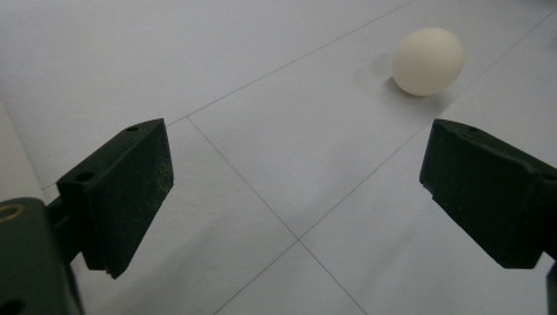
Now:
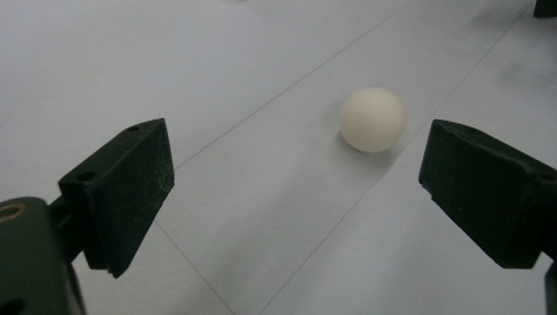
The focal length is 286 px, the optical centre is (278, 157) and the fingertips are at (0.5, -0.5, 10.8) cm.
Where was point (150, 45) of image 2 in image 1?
out of view
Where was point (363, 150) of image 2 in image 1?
[416, 93]
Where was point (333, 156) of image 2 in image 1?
[382, 100]
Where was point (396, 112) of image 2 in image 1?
[453, 52]
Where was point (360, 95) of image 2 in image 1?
[417, 34]
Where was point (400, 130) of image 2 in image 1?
[457, 71]
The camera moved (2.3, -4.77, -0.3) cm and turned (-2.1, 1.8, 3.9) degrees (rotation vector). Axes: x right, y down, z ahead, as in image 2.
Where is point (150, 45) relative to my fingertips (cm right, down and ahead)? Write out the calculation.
Match in image 1: out of view, so can't triangulate
Depth ≈ 23.3 cm
Right of the camera = (x − centre x) × depth ÷ focal length = (150 − 278) × 23.3 ÷ 286 = -10.4 cm
Down from the camera = (y − centre y) × depth ÷ focal length = (45 − 157) × 23.3 ÷ 286 = -9.1 cm
Offset = (right, down, depth) − fingertips = (-10.4, -9.1, 23.3) − (0.5, -0.5, 10.8) = (-10.9, -8.6, 12.5) cm
Is that point where the fingertips would close? no
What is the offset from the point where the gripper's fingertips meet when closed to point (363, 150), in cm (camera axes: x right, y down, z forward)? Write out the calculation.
Match in image 1: (416, 93)
Lens distortion: small
With the camera's turn undone = (416, 93) rotated by (2.1, -1.8, -3.9) degrees = (401, 74)
Disparity in y = 74 − 150 = -76 px
Pixels from centre = 74 − 157 = -83 px
Depth = (focal length × move down − pixels from centre × move ahead) ÷ disparity = (286 × (-4.77) − (-83) × (-0.3)) ÷ (-76) = (-1364.22 − 24.9) ÷ (-76) = -1389.12 ÷ (-76) = 18.3 cm
Right of the camera = (x − centre x) × depth ÷ focal length = (363 − 278) × 18.3 ÷ 286 = 5.4 cm
Down from the camera = (y − centre y) × depth ÷ focal length = (150 − 157) × 18.3 ÷ 286 = -0.4 cm
Offset = (right, down, depth) − fingertips = (5.4, -0.4, 18.3) − (0.5, -0.5, 10.8) = (4.9, 0.1, 7.5) cm
Is that point where the fingertips would close? no
